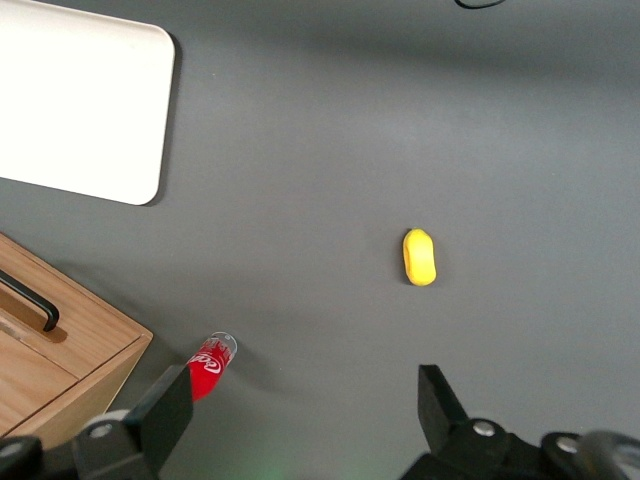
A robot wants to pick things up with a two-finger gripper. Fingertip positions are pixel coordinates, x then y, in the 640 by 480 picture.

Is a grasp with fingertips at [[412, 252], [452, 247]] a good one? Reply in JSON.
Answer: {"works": false, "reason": "finger_hits_object"}

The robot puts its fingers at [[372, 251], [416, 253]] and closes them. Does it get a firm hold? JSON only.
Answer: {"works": false, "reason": "finger_hits_object"}

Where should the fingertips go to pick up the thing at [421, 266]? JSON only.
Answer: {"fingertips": [[397, 258], [436, 254]]}

